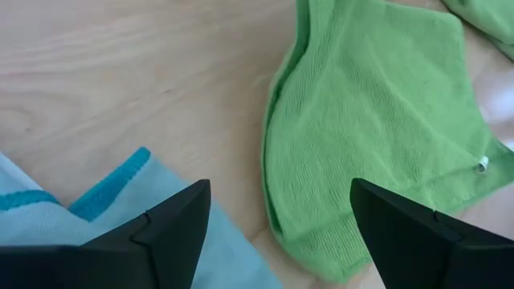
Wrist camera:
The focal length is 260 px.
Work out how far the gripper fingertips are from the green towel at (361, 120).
0.118m
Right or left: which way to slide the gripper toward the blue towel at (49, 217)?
left
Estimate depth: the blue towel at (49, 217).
0.093m
